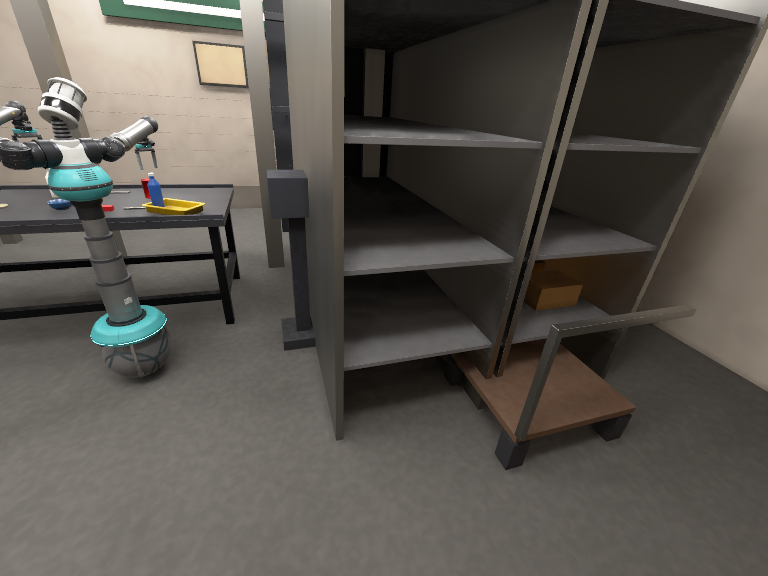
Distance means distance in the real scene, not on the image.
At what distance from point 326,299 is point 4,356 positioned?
228.4 centimetres

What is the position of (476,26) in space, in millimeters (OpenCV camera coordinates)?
(463, -1308, 1733)

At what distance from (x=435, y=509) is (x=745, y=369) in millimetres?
2533

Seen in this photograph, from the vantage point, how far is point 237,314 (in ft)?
9.234

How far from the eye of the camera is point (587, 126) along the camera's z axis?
2224 mm

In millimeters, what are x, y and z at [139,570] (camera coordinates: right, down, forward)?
(-906, 1047, 1284)

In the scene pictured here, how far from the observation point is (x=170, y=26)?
4.252 metres

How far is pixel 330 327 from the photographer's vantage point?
5.286ft

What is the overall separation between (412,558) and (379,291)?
4.619 ft

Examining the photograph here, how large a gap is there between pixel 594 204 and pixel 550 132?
44.16 inches

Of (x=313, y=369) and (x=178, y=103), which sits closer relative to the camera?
(x=313, y=369)

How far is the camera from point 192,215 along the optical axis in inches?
86.90

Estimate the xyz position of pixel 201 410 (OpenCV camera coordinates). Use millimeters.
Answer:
(-1025, 688, 1945)

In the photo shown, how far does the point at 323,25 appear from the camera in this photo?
3.592 ft

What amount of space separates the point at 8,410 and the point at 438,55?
3164 millimetres

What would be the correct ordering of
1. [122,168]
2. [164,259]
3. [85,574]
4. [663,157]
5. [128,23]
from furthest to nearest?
[122,168]
[128,23]
[164,259]
[663,157]
[85,574]

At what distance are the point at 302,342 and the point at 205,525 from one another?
47.03 inches

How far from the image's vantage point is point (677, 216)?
70.60 inches

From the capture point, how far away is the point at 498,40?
158.5 centimetres

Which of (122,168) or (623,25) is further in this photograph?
(122,168)

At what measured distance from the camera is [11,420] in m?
1.819

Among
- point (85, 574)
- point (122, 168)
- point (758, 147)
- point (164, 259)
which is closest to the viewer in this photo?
point (85, 574)

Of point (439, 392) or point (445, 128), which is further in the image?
point (439, 392)
